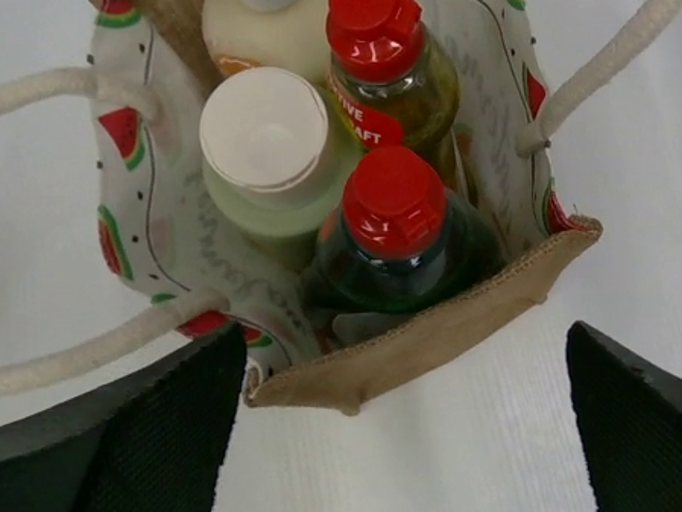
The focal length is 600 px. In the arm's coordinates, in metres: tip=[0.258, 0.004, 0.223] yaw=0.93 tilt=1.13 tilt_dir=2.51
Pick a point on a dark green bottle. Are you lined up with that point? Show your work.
Dark green bottle: at (406, 243)
Spot straight below the gripper: (410, 363)
Gap right in the picture ≈ 0.000 m
Gap up in the picture ≈ 0.026 m
Picture right, in the arm's axes = (cos(yaw), sin(yaw)) = (cos(0.93), sin(0.93)) = (0.598, 0.802)
Picture up, in the arm's axes = (-sin(yaw), cos(yaw)) = (-0.802, 0.598)
Move = gap right * picture right + gap up * picture up = 0.000 * (0.598, 0.802) + 0.026 * (-0.802, 0.598) = (-0.021, 0.016) m
Target = tip + move = (0.258, 0.004) + (-0.021, 0.016) = (0.237, 0.020) m
Distance to move = sqrt((-0.021)^2 + 0.016^2) = 0.026 m
Lined up (within 0.02 m)? 0.026 >= 0.02, so no
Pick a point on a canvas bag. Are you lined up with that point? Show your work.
Canvas bag: at (172, 248)
Spot straight below the gripper: (410, 363)
Gap right in the picture ≈ -0.106 m
Gap up in the picture ≈ 0.048 m
Picture right, in the arm's axes = (cos(yaw), sin(yaw)) = (cos(0.93), sin(0.93)) = (0.598, 0.802)
Picture up, in the arm's axes = (-sin(yaw), cos(yaw)) = (-0.802, 0.598)
Move = gap right * picture right + gap up * picture up = -0.106 * (0.598, 0.802) + 0.048 * (-0.802, 0.598) = (-0.102, -0.056) m
Target = tip + move = (0.258, 0.004) + (-0.102, -0.056) = (0.156, -0.052) m
Distance to move = sqrt((-0.102)^2 + (-0.056)^2) = 0.116 m
Lined up (within 0.02 m)? 0.116 >= 0.02, so no
